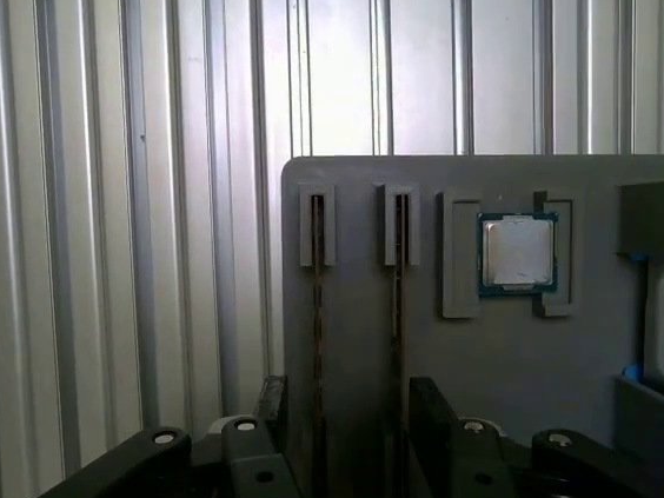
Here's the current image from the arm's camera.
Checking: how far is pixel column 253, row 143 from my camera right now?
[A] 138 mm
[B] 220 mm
[B] 220 mm
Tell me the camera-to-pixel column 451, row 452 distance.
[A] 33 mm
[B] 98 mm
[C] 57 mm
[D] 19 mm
[B] 98 mm
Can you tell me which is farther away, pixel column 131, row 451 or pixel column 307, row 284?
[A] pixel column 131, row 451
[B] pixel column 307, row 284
[B] pixel column 307, row 284
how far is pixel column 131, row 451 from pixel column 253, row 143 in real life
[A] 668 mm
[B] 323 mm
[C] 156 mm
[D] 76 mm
[C] 156 mm
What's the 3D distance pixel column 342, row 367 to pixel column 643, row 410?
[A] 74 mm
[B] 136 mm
[B] 136 mm
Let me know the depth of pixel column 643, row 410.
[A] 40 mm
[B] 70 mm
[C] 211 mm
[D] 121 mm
[C] 211 mm
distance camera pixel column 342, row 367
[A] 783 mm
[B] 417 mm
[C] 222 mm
[C] 222 mm
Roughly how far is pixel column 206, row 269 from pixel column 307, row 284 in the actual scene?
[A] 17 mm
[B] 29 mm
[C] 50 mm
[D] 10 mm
[C] 50 mm
